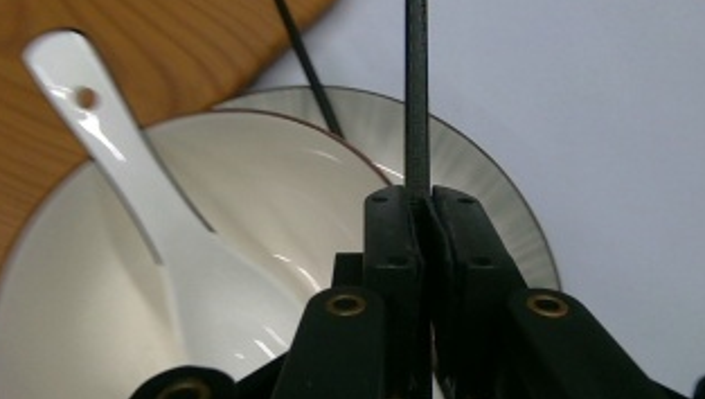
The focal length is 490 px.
Operator: Work out how far the point at <460, 300> is from the camera's viewpoint.
Robot: 75 millimetres
Operator: Give me the range from the camera to the point at <359, 127>.
Robot: 205 millimetres
Operator: the camera and the point at <363, 46> less than 100 millimetres apart? Yes or no?
Robot: No
Operator: Distance, the point at <579, 276> to the point at <79, 364>?
Robot: 190 millimetres
Operator: Distance of the point at <129, 183> from the lens?
Robot: 141 millimetres
Operator: How much further from the camera does the point at <39, 107> appear to be than the point at <79, 364>?
Robot: 81 millimetres
